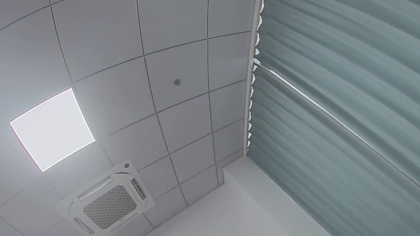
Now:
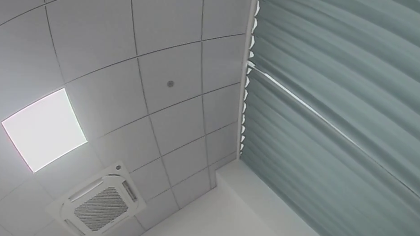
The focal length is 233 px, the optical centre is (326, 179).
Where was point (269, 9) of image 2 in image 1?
[274, 6]
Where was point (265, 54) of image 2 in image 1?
[271, 51]
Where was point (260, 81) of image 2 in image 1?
[266, 78]
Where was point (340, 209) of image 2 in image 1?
[347, 205]
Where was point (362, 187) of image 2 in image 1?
[369, 182]
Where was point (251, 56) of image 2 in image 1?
[256, 54]
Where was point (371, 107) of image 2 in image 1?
[377, 103]
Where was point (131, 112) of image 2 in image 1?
[139, 110]
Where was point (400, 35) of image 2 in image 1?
[406, 30]
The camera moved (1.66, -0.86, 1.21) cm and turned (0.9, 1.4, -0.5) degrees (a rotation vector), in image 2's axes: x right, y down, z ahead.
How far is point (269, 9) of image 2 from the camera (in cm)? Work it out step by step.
In image 1: (274, 6)
Lens distortion: too large to triangulate
Depth by eye ≈ 187.2 cm
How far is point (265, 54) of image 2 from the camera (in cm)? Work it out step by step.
In image 1: (271, 51)
Lens distortion: too large to triangulate
Depth by eye ≈ 219.4 cm
